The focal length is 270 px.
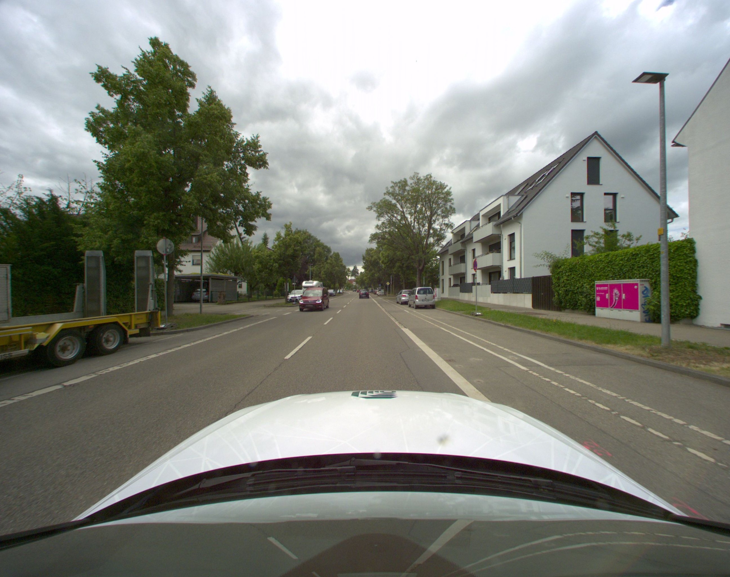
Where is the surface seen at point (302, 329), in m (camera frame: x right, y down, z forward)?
(-2.66, 1.67, 10.78)

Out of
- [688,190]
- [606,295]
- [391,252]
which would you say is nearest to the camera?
[688,190]

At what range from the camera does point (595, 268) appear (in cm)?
1263

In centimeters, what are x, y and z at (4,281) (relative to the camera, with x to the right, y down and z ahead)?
(-643, -10, 481)

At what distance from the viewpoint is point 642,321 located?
1032 cm

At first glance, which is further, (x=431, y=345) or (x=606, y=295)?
(x=606, y=295)

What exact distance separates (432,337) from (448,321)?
4.45 meters

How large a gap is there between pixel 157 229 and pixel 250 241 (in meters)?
23.9

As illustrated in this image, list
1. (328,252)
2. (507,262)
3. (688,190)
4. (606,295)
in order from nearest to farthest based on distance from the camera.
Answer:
(688,190) → (606,295) → (507,262) → (328,252)

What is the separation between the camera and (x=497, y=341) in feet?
25.7

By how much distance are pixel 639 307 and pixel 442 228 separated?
23.6 m

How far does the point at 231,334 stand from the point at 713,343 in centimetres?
1355

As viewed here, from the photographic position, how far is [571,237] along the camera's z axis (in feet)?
69.8

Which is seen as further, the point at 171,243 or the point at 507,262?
the point at 507,262

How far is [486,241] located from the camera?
28.0 metres

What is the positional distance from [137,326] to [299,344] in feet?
15.7

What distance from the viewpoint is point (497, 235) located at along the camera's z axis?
25378 mm

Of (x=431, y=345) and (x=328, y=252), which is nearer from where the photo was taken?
(x=431, y=345)

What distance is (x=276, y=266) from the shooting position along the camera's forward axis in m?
25.8

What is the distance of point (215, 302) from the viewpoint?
2809 cm

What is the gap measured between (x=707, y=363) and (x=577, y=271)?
31.8ft

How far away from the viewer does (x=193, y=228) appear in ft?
51.3

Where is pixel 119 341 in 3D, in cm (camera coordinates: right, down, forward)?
(-657, 141, 717)
